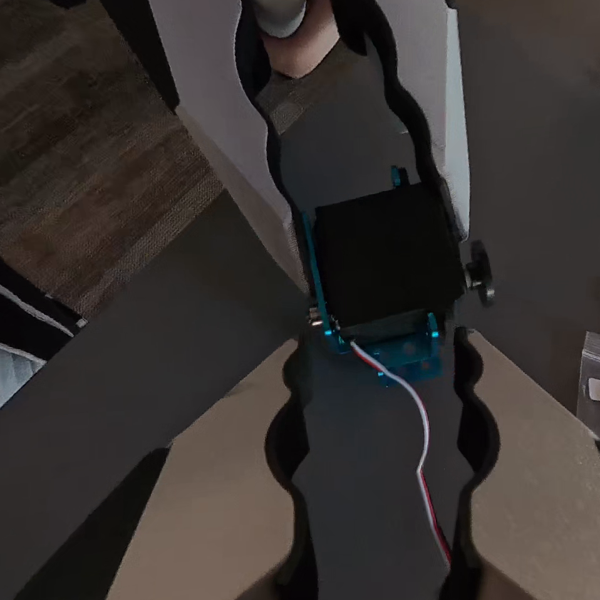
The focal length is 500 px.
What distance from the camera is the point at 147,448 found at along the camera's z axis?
18.4 centimetres

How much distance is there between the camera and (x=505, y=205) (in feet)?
0.804

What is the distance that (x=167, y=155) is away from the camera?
1.518m

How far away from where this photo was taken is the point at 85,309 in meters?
1.314

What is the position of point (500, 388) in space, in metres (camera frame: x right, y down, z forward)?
(0.043, 0.019, 0.101)

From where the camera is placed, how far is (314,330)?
0.208 metres

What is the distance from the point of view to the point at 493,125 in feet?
0.867

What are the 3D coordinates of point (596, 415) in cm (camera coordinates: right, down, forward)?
(13.3, 5.1, 20.3)

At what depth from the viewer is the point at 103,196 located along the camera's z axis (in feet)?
4.746

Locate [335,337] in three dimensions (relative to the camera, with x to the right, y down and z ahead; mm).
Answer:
(11, 12, 154)

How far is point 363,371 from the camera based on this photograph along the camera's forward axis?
0.203 metres

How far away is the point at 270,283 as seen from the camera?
0.705ft
